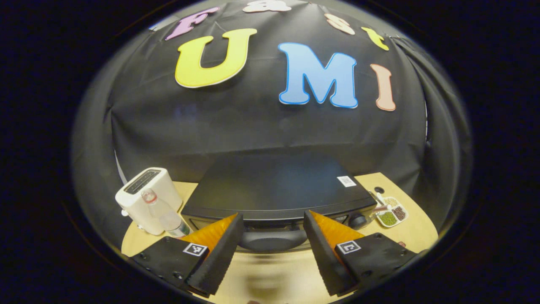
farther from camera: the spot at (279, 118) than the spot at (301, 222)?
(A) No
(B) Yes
B
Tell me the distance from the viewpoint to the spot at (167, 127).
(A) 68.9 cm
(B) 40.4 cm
B
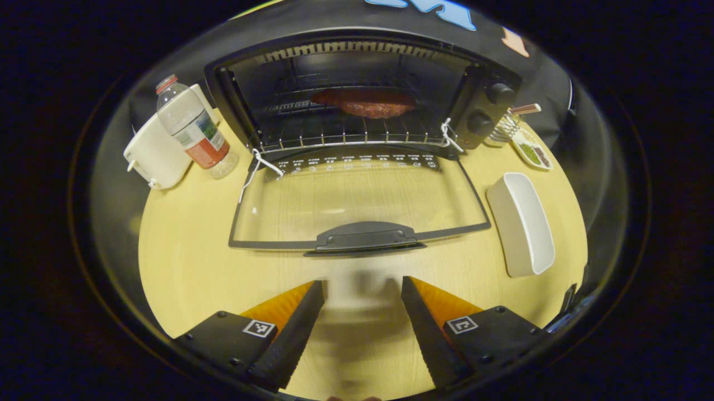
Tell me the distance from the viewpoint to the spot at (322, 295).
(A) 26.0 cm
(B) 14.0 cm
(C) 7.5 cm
B
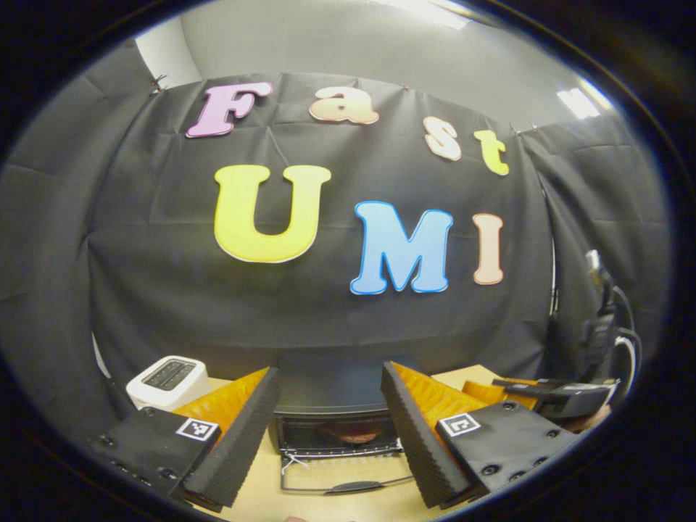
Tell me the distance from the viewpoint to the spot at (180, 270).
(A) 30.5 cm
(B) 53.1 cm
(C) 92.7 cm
B
